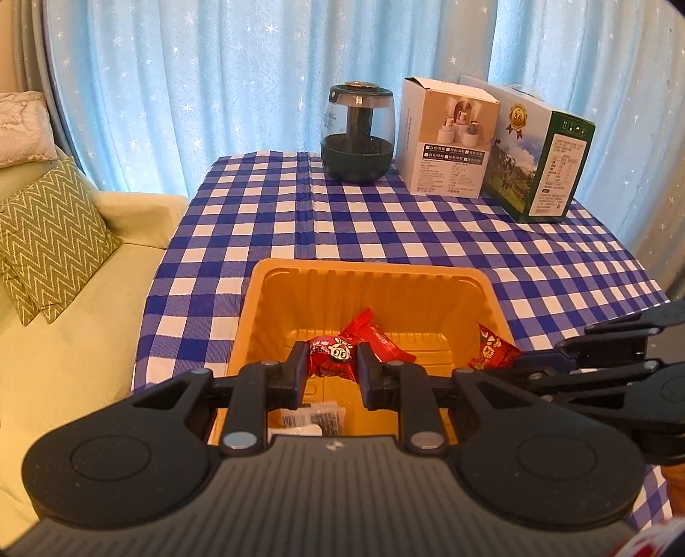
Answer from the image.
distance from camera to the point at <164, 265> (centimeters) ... 34.8
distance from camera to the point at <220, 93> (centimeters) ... 72.4
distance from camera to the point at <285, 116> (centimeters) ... 74.8
